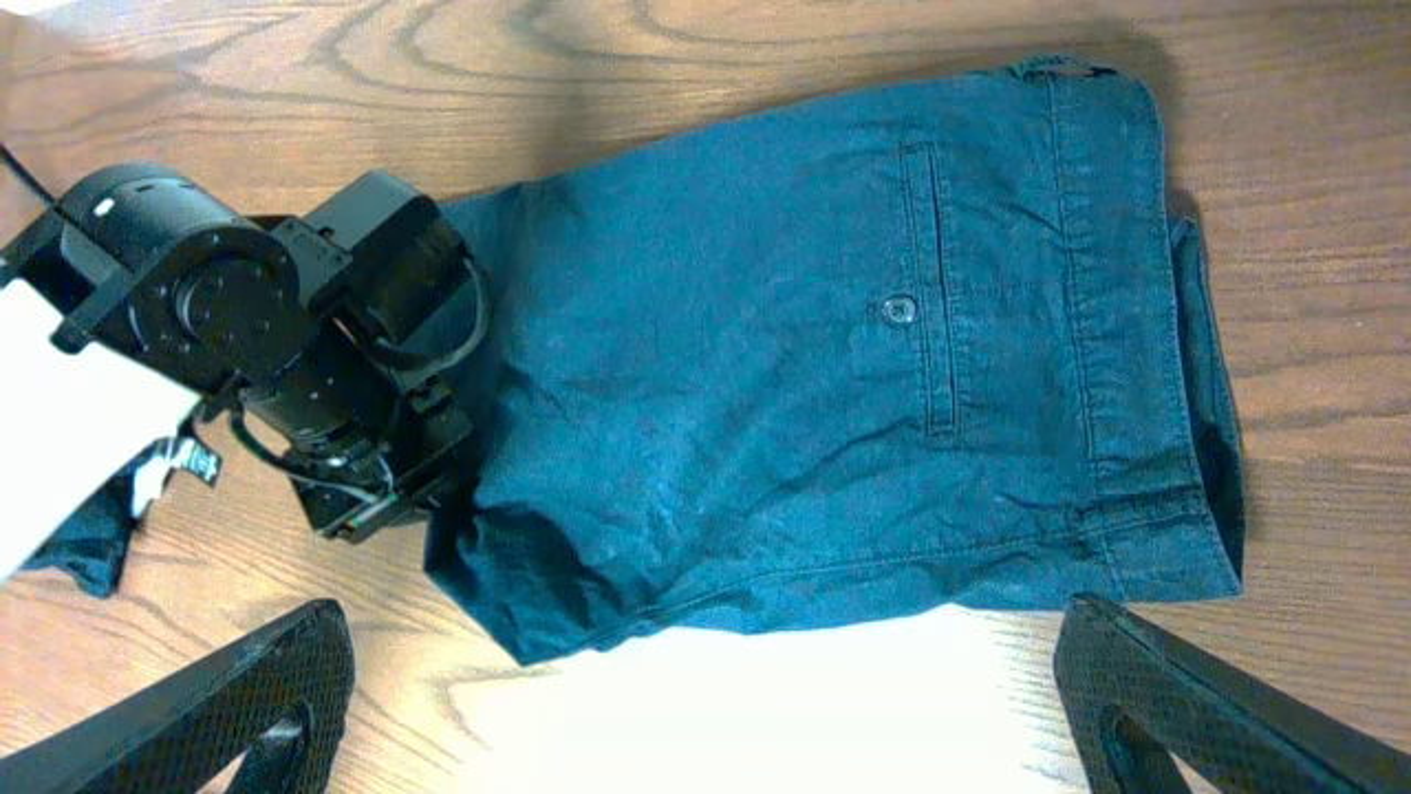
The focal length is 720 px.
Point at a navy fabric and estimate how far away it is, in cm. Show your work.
Position in the image: (845, 389)
Edge pixels: (794, 106), (843, 622)
Size in the image = √((843 − 794)² + (622 − 106)²) = 518 px
True size ≈ 27.3 cm
Depth = focal length × true size / size in the image = 720 × 27.3 / 518 = 37.9 cm
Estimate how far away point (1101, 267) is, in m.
0.324
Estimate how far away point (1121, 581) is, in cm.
32.0
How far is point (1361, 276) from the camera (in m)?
0.300
